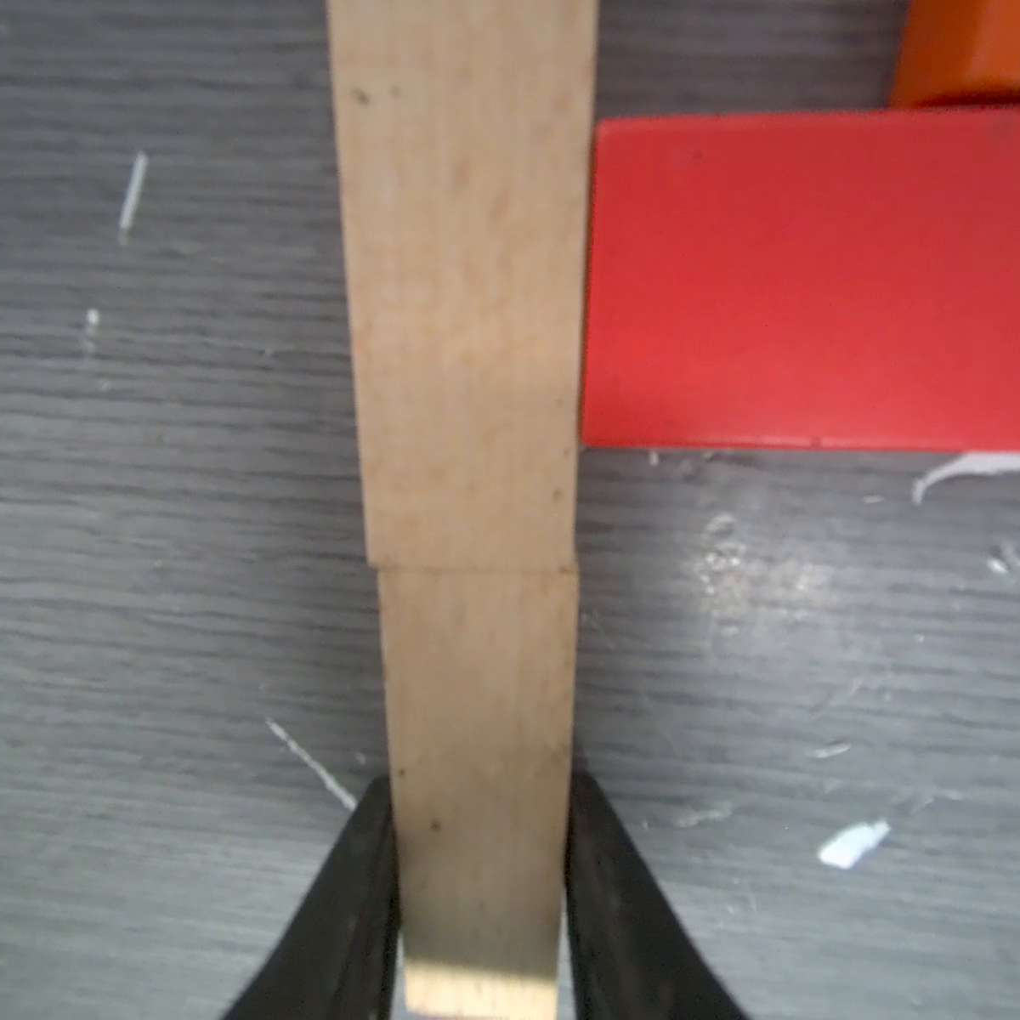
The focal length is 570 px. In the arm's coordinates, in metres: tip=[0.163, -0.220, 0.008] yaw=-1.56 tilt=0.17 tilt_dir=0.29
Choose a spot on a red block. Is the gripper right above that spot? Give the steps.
Red block: at (906, 278)
Where the gripper would land: (471, 812)
Offset right in the picture ≈ 0.043 m
Offset up in the picture ≈ 0.079 m
Picture right, in the arm's axes = (cos(yaw), sin(yaw)) = (cos(-1.56), sin(-1.56)) = (0.011, -1.000)
Picture up, in the arm's axes = (-sin(yaw), cos(yaw)) = (1.000, 0.011)
Move = offset right × picture right + offset up × picture up = 0.043 × (0.011, -1.000) + 0.079 × (1.000, 0.011) = (0.079, -0.042) m
New position = tip + move = (0.163, -0.220) + (0.079, -0.042) = (0.242, -0.262) m
Distance to move = √(0.079² + (-0.042)²) = 0.089 m
Lined up (within 0.02 m)? 0.089 ≥ 0.02, so no
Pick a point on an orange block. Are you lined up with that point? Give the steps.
Orange block: at (985, 51)
Where the gripper would land: (471, 812)
Offset right in the picture ≈ 0.046 m
Offset up in the picture ≈ 0.097 m
Picture right, in the arm's axes = (cos(yaw), sin(yaw)) = (cos(-1.56), sin(-1.56)) = (0.011, -1.000)
Picture up, in the arm's axes = (-sin(yaw), cos(yaw)) = (1.000, 0.011)
Move = offset right × picture right + offset up × picture up = 0.046 × (0.011, -1.000) + 0.097 × (1.000, 0.011) = (0.098, -0.045) m
New position = tip + move = (0.163, -0.220) + (0.098, -0.045) = (0.261, -0.265) m
Distance to move = √(0.098² + (-0.045)²) = 0.108 m
Lined up (within 0.02 m)? 0.108 ≥ 0.02, so no
